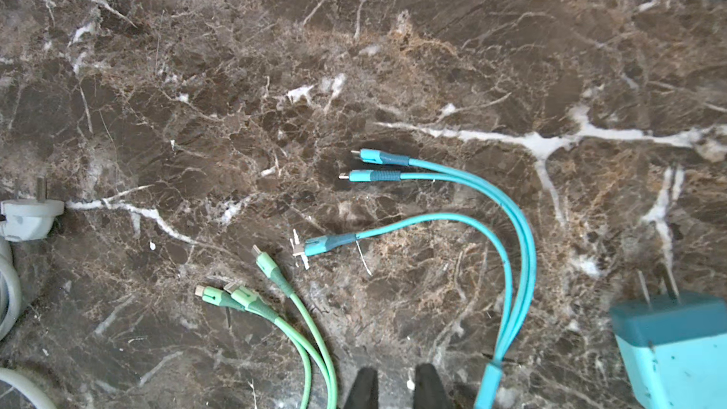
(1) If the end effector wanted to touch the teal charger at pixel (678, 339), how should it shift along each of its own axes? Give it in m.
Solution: The gripper should go 0.12 metres to the right, 0.03 metres down and 0.04 metres forward.
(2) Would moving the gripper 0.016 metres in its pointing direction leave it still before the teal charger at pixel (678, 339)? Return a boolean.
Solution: True
